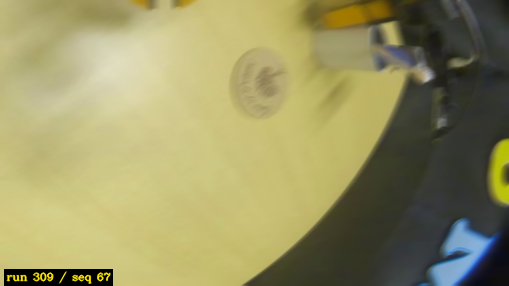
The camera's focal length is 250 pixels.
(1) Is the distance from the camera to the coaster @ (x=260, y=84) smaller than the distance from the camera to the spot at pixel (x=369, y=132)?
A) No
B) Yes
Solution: B) Yes
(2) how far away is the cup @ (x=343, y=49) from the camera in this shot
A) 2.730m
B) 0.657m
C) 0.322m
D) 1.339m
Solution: C) 0.322m
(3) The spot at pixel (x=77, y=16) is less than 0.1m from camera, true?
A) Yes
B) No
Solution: B) No
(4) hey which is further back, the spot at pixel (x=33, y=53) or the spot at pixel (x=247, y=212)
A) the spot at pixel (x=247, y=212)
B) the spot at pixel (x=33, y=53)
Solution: A) the spot at pixel (x=247, y=212)
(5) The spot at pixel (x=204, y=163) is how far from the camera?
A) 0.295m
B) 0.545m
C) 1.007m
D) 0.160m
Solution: A) 0.295m
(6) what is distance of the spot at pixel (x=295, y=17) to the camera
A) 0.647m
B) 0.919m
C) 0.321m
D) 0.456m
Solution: C) 0.321m
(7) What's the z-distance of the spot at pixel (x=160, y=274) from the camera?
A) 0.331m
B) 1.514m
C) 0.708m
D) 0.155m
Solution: A) 0.331m
